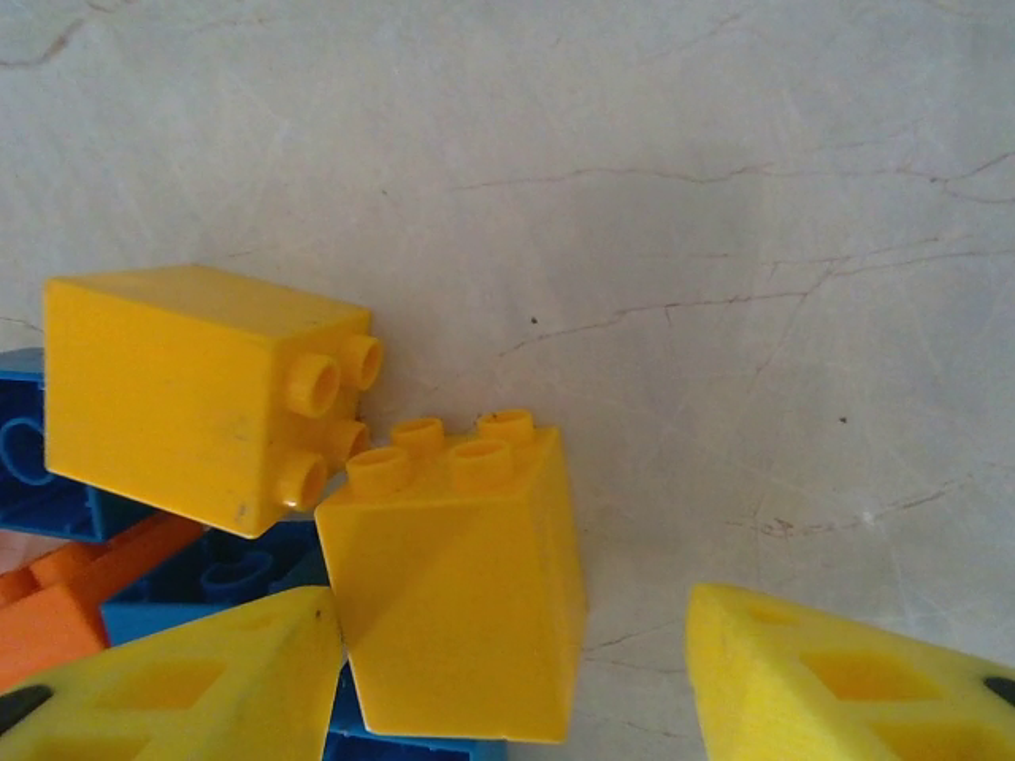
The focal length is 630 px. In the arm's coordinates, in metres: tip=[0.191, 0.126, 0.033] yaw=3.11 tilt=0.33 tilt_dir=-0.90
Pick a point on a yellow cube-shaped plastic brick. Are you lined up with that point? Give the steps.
Yellow cube-shaped plastic brick: at (206, 389)
Going straight down, the gripper lands at: (510, 617)
Offset right in the picture ~ -0.042 m
Offset up in the picture ~ 0.035 m
Picture right, in the arm's axes = (cos(yaw), sin(yaw)) = (cos(3.11), sin(3.11)) = (-1.000, 0.032)
Picture up, in the arm's axes = (-sin(yaw), cos(yaw)) = (-0.032, -1.000)
Move = offset right * picture right + offset up * picture up = -0.042 * (-1.000, 0.032) + 0.035 * (-0.032, -1.000) = (0.041, -0.036) m
Target = tip + move = (0.191, 0.126) + (0.041, -0.036) = (0.232, 0.090) m
Length of the move = sqrt(0.041**2 + (-0.036)**2) = 0.055 m
Lined up (within 0.02 m)? 0.055 >= 0.02, so no
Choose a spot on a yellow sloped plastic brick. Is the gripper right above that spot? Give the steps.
Yellow sloped plastic brick: at (452, 587)
Going straight down, the gripper lands at: (510, 617)
Offset right in the picture ~ -0.007 m
Offset up in the picture ~ 0.007 m
Picture right, in the arm's axes = (cos(yaw), sin(yaw)) = (cos(3.11), sin(3.11)) = (-1.000, 0.032)
Picture up, in the arm's axes = (-sin(yaw), cos(yaw)) = (-0.032, -1.000)
Move = offset right * picture right + offset up * picture up = -0.007 * (-1.000, 0.032) + 0.007 * (-0.032, -1.000) = (0.007, -0.007) m
Target = tip + move = (0.191, 0.126) + (0.007, -0.007) = (0.198, 0.119) m
Length of the move = sqrt(0.007**2 + (-0.007)**2) = 0.010 m
Lined up (within 0.02 m)? 0.010 < 0.02, so yes
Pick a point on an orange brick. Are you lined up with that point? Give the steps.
Orange brick: at (64, 611)
Going straight down, the gripper lands at: (510, 617)
Offset right in the picture ~ -0.077 m
Offset up in the picture ~ -0.005 m
Picture right, in the arm's axes = (cos(yaw), sin(yaw)) = (cos(3.11), sin(3.11)) = (-1.000, 0.032)
Picture up, in the arm's axes = (-sin(yaw), cos(yaw)) = (-0.032, -1.000)
Move = offset right * picture right + offset up * picture up = -0.077 * (-1.000, 0.032) + (-0.005) * (-0.032, -1.000) = (0.077, 0.003) m
Target = tip + move = (0.191, 0.126) + (0.077, 0.003) = (0.268, 0.129) m
Length of the move = sqrt(0.077**2 + 0.003**2) = 0.077 m
Lined up (within 0.02 m)? 0.077 >= 0.02, so no
